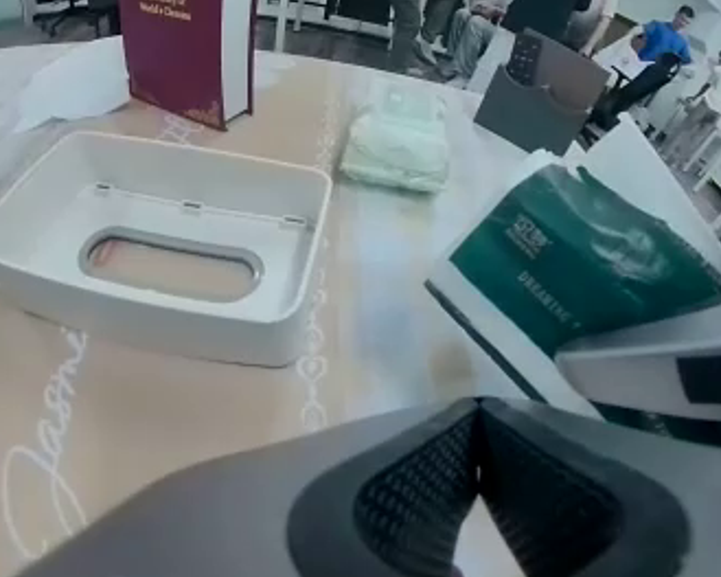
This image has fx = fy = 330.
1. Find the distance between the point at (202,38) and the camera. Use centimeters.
about 26.8 cm
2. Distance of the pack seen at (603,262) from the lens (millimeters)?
about 102 mm
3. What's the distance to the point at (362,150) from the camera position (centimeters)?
about 29.2 cm
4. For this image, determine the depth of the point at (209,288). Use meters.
about 0.235 m
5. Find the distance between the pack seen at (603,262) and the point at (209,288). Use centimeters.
about 23.5 cm
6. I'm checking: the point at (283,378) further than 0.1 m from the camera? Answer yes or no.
yes
